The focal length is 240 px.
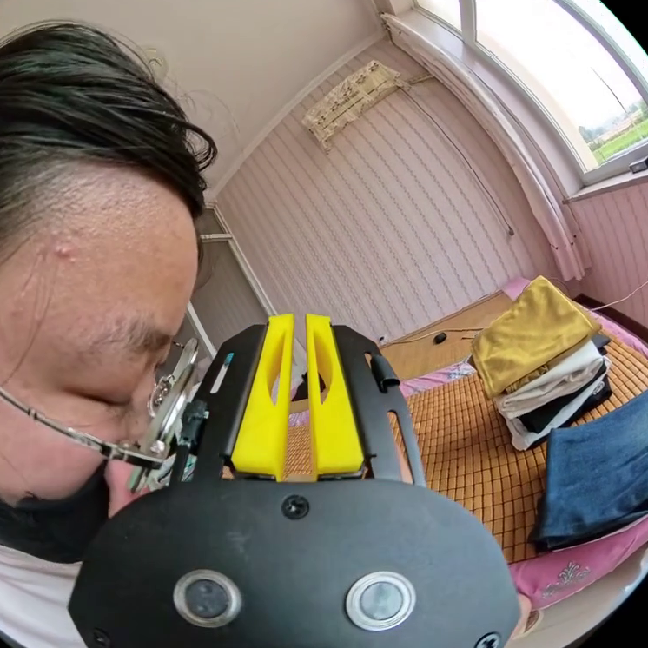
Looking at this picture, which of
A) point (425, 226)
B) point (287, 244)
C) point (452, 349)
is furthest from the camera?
point (287, 244)

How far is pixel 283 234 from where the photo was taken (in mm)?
2494

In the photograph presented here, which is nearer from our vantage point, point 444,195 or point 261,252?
point 444,195

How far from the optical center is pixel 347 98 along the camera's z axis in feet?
5.442

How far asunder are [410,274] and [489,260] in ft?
2.395

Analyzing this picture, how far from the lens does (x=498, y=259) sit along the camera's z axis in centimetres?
178.6

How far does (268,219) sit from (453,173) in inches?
75.63

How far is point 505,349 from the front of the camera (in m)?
0.595

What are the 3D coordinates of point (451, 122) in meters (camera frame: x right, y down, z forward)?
(1.171, -1.725, 1.536)

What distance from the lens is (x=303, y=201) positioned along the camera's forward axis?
7.524ft

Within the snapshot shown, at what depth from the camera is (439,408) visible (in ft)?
3.293

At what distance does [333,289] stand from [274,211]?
1.077 meters

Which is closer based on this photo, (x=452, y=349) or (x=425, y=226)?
(x=452, y=349)

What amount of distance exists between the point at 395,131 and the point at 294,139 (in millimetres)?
1041

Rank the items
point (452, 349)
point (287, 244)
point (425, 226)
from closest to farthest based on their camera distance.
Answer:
1. point (452, 349)
2. point (425, 226)
3. point (287, 244)

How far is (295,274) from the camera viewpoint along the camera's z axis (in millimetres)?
2593

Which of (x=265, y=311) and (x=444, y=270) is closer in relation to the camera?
(x=444, y=270)

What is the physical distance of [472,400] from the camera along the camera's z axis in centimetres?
90.5

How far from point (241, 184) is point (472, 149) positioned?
247.6 cm

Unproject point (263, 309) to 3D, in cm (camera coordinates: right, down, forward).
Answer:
(-72.0, -17.0, 284.6)

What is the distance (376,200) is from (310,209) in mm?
672

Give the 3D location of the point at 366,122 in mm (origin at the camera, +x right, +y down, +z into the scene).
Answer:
(447, -1869, 1808)

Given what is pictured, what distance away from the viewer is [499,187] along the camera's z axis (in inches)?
62.38
